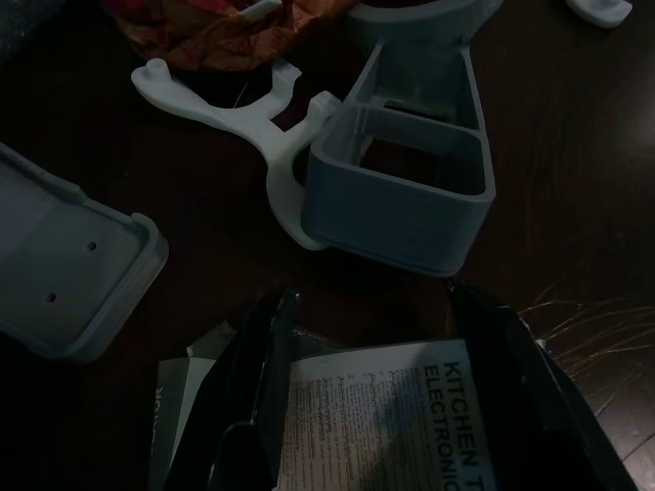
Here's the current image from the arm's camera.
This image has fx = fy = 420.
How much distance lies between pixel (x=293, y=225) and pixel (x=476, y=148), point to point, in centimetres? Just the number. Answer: 5.8
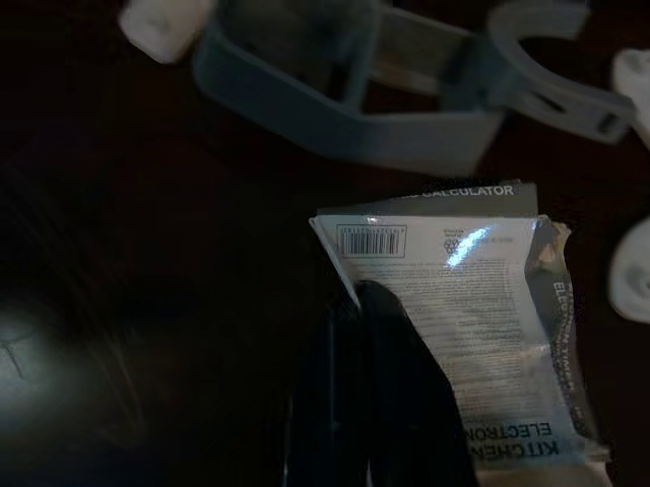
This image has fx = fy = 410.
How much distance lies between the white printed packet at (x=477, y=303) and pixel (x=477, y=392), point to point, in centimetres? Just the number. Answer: 2.4
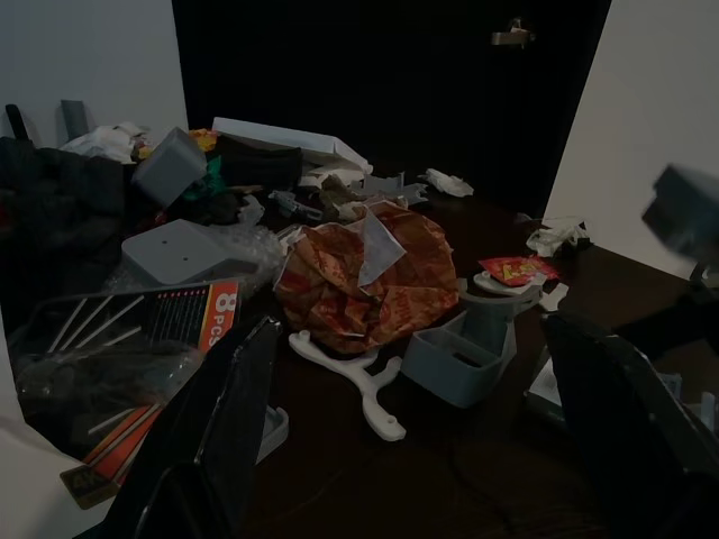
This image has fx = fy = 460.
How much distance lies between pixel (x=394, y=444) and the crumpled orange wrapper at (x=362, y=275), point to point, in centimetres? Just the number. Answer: 11.1
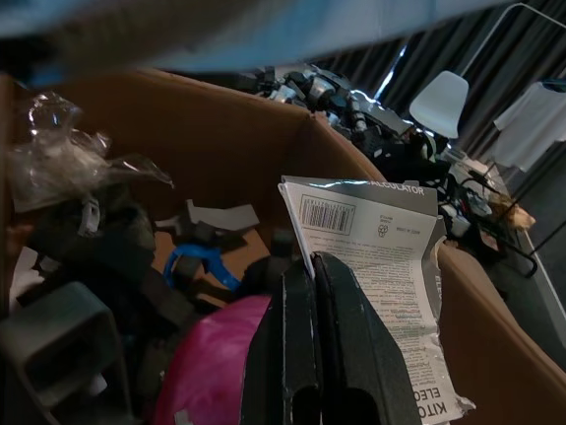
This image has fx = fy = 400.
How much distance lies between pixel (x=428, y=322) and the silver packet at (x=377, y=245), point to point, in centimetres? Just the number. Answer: 3.7
